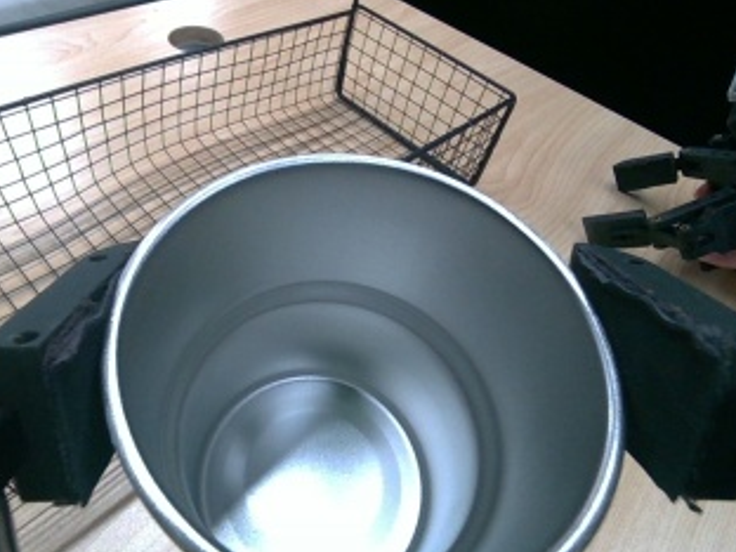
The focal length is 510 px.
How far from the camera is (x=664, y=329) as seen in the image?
7.7cm

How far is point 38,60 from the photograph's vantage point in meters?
0.394

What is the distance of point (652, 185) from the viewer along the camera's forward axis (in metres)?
0.412

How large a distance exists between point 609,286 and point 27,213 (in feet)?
1.056

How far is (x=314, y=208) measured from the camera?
0.099 meters

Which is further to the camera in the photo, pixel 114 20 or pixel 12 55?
pixel 114 20

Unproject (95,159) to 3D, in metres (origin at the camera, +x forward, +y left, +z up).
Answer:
(0.331, 0.184, 0.079)

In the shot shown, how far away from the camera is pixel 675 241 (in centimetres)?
32.1

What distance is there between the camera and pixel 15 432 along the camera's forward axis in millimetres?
64

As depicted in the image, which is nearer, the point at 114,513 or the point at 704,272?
the point at 114,513

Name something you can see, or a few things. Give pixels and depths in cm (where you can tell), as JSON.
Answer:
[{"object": "basket", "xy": [62, 147]}, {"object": "shiny steel cup", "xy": [336, 288], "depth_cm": 11.2}]

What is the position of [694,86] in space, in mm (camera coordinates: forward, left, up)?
(705, -427, 250)

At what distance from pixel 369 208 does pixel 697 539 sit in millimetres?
255

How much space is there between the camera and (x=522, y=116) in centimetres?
47.5

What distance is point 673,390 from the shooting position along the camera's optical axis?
0.249 feet

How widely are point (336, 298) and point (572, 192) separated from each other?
0.354 m

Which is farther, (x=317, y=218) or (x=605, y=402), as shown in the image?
(x=317, y=218)

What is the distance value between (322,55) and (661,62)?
49.3cm
